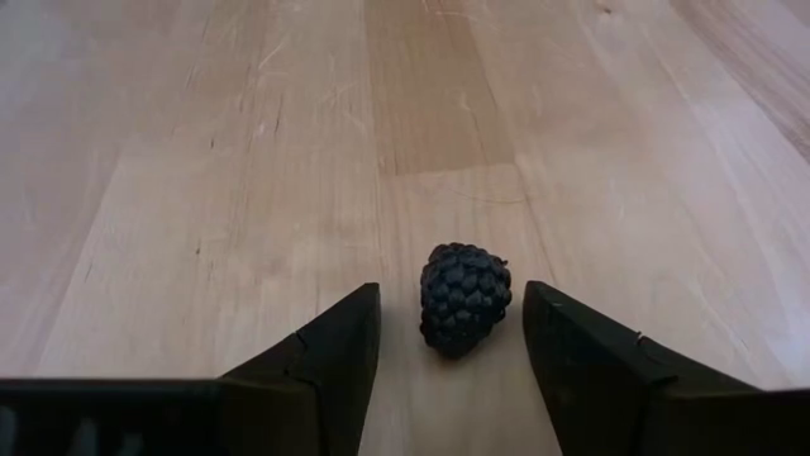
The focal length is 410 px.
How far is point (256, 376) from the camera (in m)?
0.06
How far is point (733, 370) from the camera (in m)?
0.10
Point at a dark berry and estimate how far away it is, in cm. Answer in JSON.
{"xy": [465, 300], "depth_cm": 9.3}
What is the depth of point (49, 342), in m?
0.11
